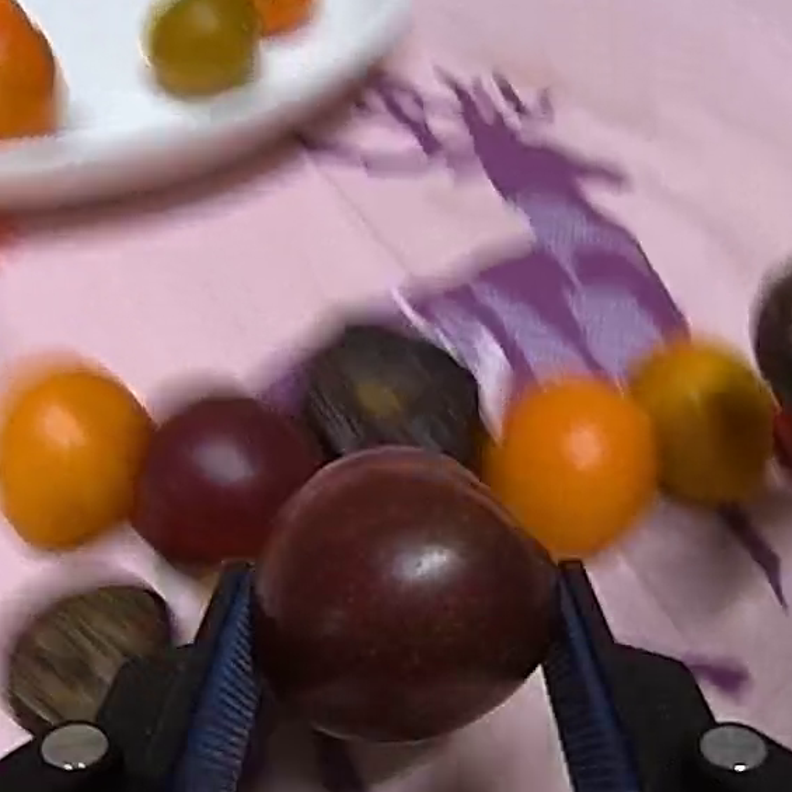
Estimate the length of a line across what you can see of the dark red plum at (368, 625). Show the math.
Actual size ≈ 3.6 cm
Edges: (286, 700), (500, 505)
Size in the image = √((500 - 286)² + (700 - 505)²) = 290 px
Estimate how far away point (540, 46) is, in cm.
32.5
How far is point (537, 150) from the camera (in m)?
0.277
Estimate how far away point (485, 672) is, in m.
0.095
